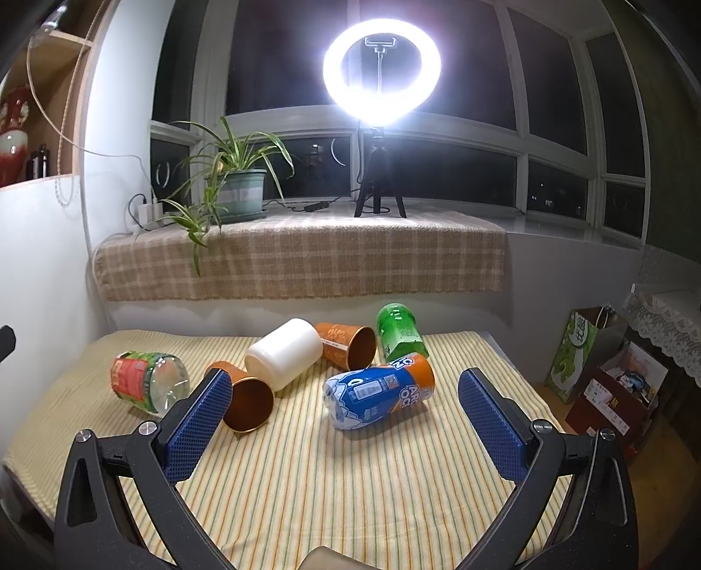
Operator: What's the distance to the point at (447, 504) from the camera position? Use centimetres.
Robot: about 18 centimeters
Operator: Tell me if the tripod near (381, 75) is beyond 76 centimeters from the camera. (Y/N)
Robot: N
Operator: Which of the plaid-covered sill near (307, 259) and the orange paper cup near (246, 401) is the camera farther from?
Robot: the plaid-covered sill
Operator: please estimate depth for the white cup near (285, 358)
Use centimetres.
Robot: about 33 centimeters
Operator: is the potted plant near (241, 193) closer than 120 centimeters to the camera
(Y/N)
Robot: Y
